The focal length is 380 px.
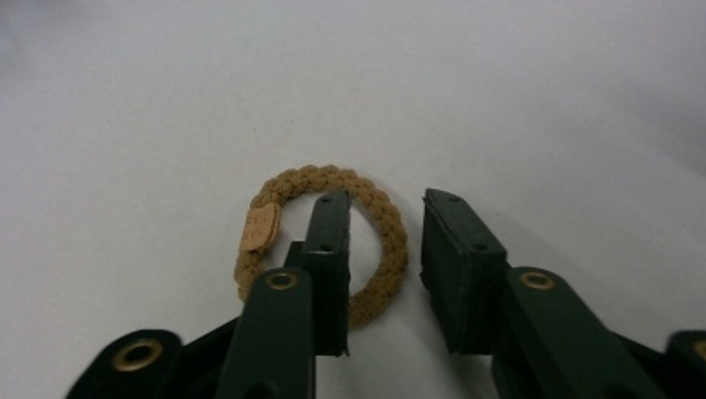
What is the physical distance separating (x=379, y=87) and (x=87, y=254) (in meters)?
0.12

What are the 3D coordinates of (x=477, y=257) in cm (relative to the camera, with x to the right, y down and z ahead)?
(2.4, 1.1, 7.1)

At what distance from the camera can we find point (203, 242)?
129mm

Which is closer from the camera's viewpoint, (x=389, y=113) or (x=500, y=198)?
(x=500, y=198)

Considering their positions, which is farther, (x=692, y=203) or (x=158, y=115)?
(x=158, y=115)

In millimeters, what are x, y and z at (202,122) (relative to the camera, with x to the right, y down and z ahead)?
(-63, -32, 157)

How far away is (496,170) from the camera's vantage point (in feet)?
0.41

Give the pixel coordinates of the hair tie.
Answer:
(318, 176)

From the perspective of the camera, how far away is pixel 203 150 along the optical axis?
149 mm

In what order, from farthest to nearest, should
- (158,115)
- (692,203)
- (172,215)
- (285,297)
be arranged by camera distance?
(158,115) > (172,215) > (692,203) > (285,297)

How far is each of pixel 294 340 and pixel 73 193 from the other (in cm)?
14.0

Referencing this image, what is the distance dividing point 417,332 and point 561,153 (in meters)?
0.08

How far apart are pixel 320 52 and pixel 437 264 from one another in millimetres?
119

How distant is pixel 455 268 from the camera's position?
0.250 ft

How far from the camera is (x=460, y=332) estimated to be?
0.08 meters

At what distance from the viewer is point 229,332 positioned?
6.8 centimetres

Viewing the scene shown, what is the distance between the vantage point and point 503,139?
0.430 feet

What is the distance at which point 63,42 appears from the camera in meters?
0.20
